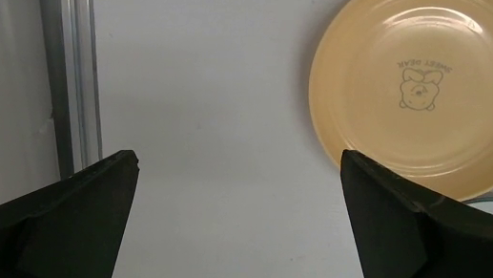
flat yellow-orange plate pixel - (429, 78)
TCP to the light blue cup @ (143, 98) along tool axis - Can't see any light blue cup
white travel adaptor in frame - No
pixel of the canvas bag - Not in frame
